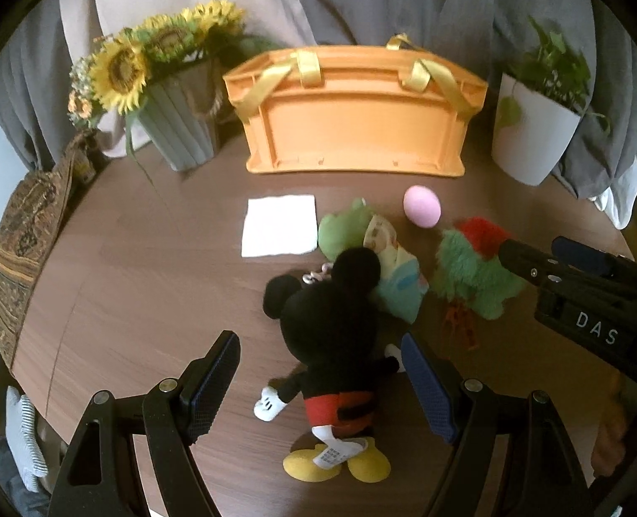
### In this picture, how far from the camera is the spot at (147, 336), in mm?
203 mm

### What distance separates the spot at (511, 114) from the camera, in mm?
219 mm

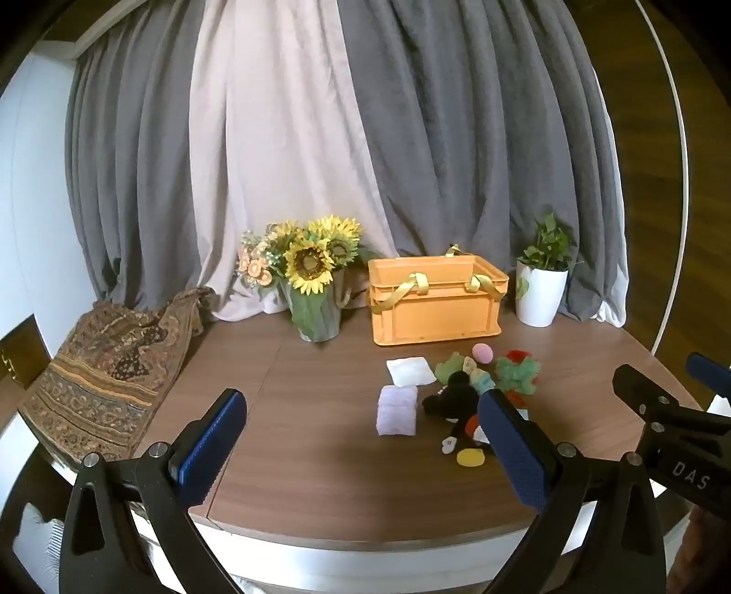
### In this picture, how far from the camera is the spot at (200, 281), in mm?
717 mm

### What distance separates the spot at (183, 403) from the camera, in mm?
450 mm

